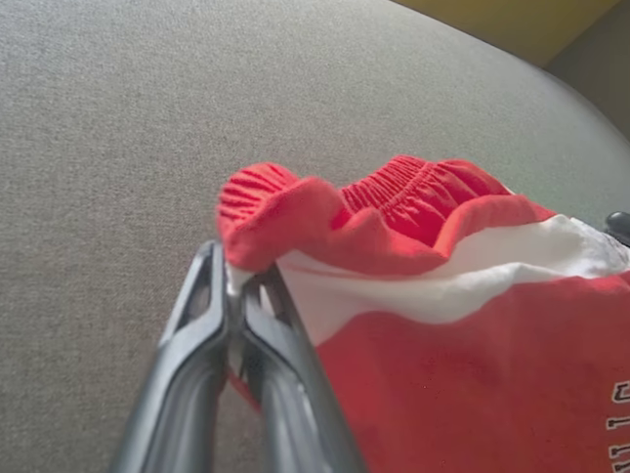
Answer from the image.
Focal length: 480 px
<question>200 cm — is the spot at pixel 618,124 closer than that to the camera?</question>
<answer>Yes.</answer>
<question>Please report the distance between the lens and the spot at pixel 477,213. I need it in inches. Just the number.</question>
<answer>7.6</answer>
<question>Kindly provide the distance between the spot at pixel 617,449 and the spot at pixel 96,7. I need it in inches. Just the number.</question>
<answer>11.9</answer>
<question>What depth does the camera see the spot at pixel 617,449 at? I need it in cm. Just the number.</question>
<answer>21.6</answer>
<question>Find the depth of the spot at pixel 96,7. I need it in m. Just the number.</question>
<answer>0.215</answer>
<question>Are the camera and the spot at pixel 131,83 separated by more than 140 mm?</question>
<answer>Yes.</answer>
